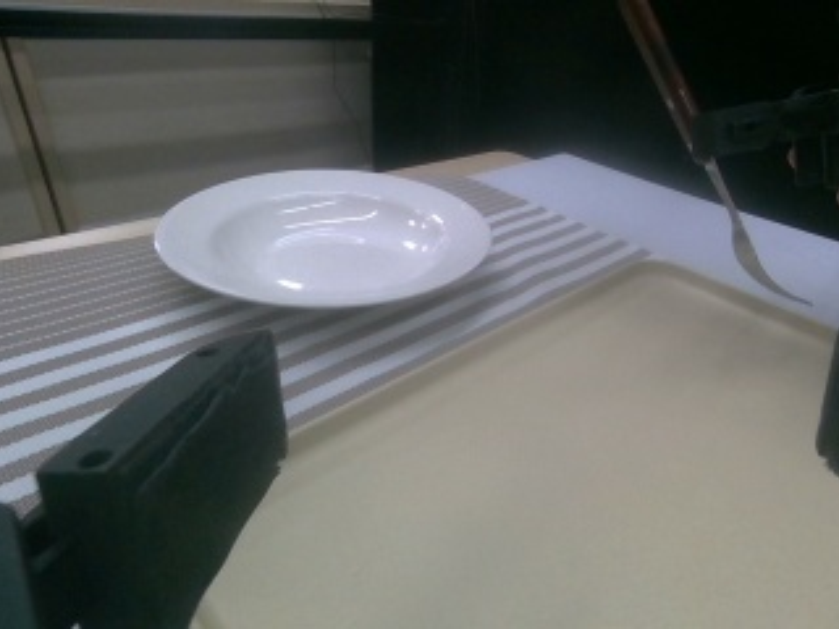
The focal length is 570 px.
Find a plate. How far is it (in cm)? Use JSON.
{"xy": [305, 239], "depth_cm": 41.6}
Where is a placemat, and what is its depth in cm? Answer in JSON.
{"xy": [66, 323], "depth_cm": 31.4}
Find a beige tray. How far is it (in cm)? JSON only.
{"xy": [580, 480], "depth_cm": 25.4}
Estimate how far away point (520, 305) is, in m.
0.384
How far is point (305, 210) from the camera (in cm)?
43.4
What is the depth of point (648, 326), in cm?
37.4
